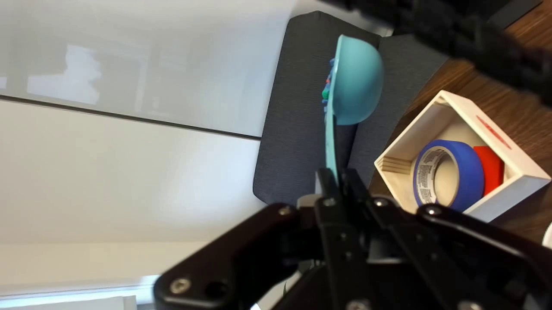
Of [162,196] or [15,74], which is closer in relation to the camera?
[15,74]

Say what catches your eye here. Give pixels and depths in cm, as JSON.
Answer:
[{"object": "measuring spoon", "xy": [359, 81], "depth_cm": 16.6}]

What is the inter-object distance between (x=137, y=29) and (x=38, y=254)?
3.136ft

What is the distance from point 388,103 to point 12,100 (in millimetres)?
1438

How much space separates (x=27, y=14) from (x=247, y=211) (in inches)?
48.41

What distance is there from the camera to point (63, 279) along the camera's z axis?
1.128 m

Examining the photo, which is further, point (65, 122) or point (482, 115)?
point (65, 122)

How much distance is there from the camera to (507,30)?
0.376 meters

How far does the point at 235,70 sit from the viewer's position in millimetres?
1523

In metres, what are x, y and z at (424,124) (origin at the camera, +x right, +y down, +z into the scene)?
(0.187, -0.041, 0.406)

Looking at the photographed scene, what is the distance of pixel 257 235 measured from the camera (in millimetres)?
104

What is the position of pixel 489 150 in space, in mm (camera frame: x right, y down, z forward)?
(230, -7, 345)

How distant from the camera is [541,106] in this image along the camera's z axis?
33.7 cm

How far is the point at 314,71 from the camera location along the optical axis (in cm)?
140.9

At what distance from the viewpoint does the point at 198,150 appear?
1.522 m

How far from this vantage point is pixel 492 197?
312 mm

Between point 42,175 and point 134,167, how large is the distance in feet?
1.074

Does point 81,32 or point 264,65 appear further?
point 264,65
